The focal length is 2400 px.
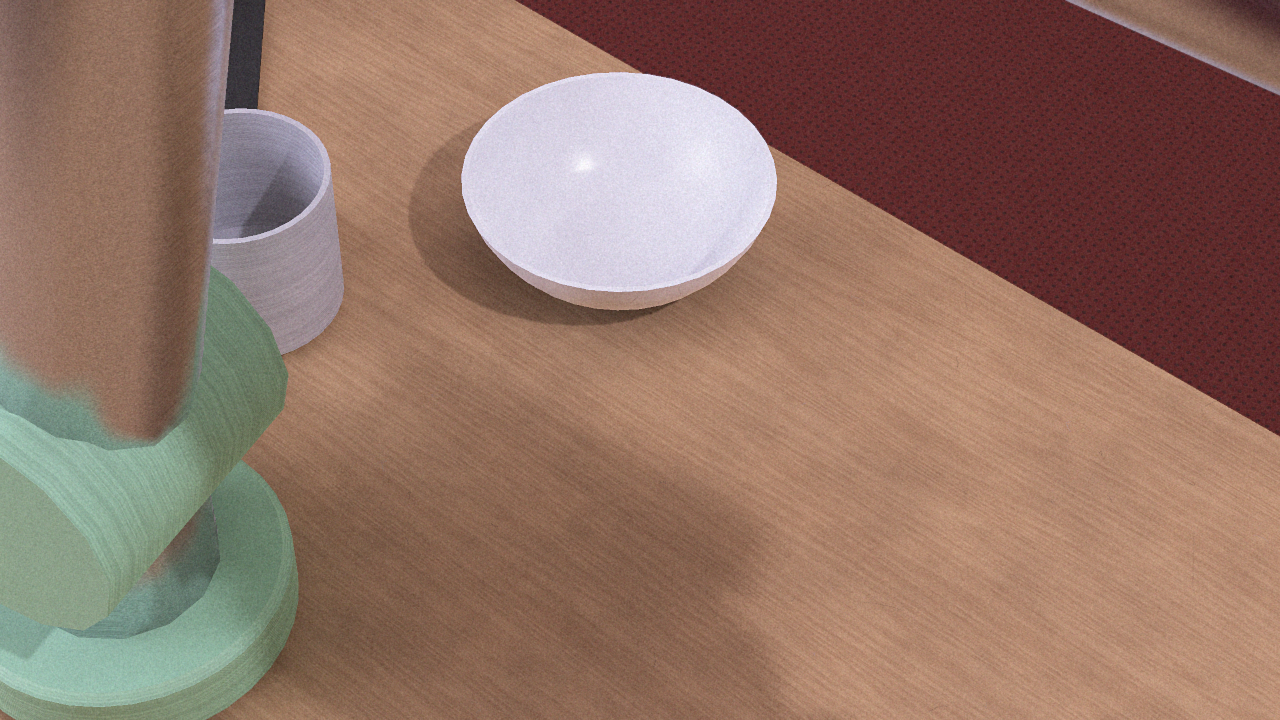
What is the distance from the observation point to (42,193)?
767mm

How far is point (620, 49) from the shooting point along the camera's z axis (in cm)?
241.9

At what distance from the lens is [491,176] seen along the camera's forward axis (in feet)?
3.832

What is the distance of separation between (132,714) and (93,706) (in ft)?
0.053

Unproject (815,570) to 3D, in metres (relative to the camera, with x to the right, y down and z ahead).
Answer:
(0.077, 0.092, 1.051)

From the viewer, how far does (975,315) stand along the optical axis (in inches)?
45.42

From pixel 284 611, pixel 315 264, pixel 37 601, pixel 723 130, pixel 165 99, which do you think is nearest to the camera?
pixel 165 99

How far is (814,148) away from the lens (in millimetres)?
2326

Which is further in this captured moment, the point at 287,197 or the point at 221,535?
the point at 287,197

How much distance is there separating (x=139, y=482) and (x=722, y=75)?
156.1 cm

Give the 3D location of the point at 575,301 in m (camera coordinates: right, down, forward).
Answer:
(-0.030, -0.027, 1.115)

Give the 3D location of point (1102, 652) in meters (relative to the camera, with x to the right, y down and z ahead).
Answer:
(0.197, 0.125, 1.024)

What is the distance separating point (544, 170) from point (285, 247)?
16.5 cm

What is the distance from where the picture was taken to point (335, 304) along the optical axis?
114.0 centimetres

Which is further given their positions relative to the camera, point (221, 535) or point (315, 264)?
point (315, 264)

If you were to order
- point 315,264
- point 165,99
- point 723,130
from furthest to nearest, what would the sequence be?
point 723,130
point 315,264
point 165,99

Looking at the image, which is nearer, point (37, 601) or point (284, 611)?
point (37, 601)

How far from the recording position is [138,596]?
3.161 feet

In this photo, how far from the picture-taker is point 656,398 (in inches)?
43.92

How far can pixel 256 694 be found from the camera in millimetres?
1004

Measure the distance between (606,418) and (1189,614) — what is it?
0.902 feet

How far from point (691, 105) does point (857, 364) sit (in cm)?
16.1

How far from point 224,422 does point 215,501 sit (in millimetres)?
106
